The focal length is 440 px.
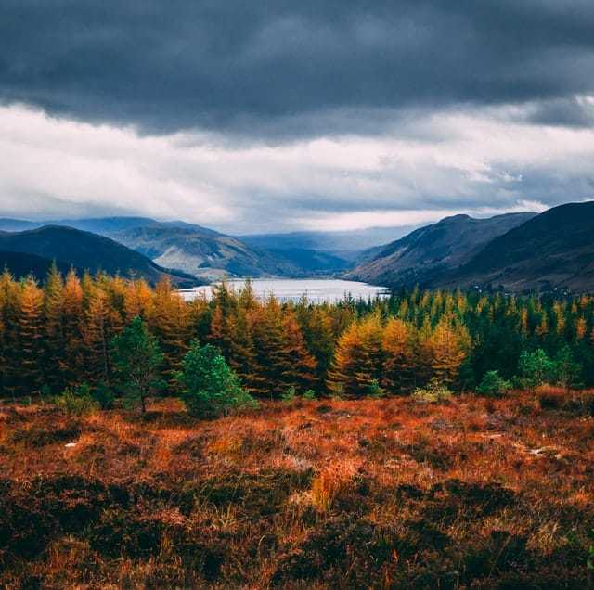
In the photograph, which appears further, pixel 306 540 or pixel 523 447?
pixel 523 447

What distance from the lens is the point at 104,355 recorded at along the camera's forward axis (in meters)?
59.1

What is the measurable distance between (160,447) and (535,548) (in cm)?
877

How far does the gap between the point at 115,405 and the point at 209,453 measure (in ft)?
95.1

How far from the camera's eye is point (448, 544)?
688cm

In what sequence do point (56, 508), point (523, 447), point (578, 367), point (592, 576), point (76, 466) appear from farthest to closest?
point (578, 367) > point (523, 447) > point (76, 466) > point (56, 508) > point (592, 576)

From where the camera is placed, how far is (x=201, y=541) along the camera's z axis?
270 inches

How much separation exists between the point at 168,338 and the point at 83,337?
11.4 meters

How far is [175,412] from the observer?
65.5ft

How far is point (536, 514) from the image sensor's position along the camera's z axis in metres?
7.86

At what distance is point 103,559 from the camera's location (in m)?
6.52

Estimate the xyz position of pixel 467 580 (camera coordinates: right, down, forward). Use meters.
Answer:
(2.33, 3.90, 6.07)

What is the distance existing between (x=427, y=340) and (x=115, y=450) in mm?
56263

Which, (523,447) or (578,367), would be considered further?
(578,367)

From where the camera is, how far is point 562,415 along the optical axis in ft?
55.0

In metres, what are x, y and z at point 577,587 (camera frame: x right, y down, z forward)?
(3.63, 3.79, 5.75)

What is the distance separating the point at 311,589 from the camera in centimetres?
573

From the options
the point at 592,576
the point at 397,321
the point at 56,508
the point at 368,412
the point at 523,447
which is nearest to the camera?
the point at 592,576

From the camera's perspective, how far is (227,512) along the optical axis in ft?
25.4

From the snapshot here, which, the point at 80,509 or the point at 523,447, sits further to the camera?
the point at 523,447

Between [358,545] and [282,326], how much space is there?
2195 inches

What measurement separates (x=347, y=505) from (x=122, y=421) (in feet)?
35.9

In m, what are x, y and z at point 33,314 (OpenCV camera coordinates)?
(-35.06, 2.53, 59.22)
